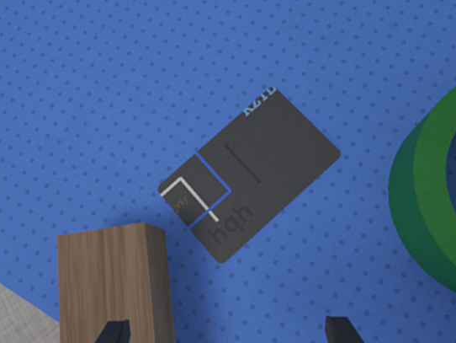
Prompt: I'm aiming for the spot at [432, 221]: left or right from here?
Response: Right

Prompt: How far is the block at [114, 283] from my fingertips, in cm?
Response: 7.4 centimetres

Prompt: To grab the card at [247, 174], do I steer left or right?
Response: Right

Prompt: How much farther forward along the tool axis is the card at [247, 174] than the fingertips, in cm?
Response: 10.7 centimetres

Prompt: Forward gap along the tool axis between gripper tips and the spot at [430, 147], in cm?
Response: 6.1 centimetres

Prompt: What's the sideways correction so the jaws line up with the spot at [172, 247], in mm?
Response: Left by 27 millimetres

